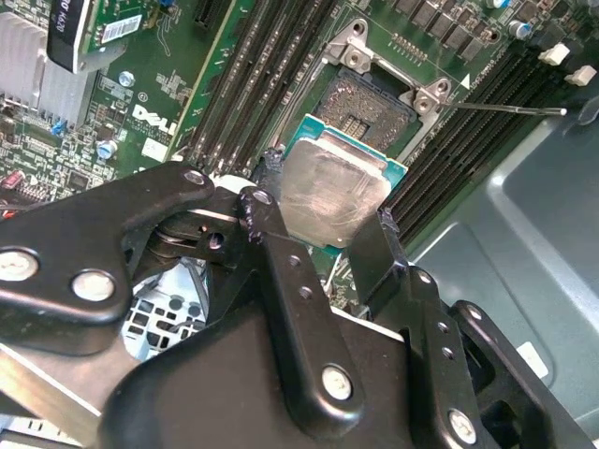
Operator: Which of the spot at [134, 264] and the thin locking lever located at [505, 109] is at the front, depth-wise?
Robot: The spot at [134, 264].
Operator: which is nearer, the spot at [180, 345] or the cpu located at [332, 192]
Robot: The spot at [180, 345].
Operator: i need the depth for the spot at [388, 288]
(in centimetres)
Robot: ~11.8 centimeters.
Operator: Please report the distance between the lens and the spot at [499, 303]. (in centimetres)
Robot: ~18.9 centimeters.
